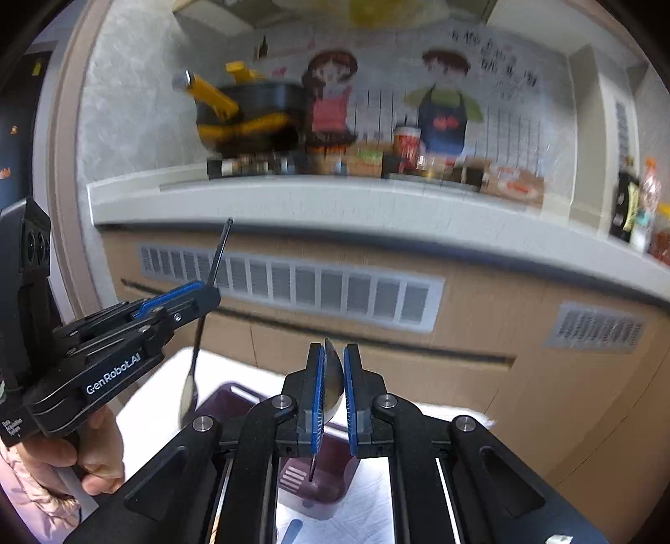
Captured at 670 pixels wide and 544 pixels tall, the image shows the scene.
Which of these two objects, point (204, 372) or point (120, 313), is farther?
point (204, 372)

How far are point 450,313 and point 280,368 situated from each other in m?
0.309

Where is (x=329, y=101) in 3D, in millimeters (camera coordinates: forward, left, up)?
(720, 12, 623)

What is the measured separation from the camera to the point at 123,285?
528 mm

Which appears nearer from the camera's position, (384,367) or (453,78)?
(384,367)

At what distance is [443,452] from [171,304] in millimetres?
161

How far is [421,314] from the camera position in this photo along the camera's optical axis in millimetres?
332

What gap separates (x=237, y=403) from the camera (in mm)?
279

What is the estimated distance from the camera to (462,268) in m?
0.292

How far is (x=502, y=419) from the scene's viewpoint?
1.209 feet

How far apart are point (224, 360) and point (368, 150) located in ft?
2.436

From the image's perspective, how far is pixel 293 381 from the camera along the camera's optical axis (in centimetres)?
9.7

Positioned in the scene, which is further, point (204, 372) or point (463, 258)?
point (204, 372)

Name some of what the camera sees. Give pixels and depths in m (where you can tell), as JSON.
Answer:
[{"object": "counter", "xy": [293, 201], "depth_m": 0.291}, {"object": "purple bin", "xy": [323, 481]}]

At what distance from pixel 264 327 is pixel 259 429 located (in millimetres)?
372

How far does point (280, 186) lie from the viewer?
287mm

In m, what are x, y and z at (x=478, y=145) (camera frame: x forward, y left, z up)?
(0.651, -0.470, 0.450)

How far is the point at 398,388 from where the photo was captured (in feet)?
1.295
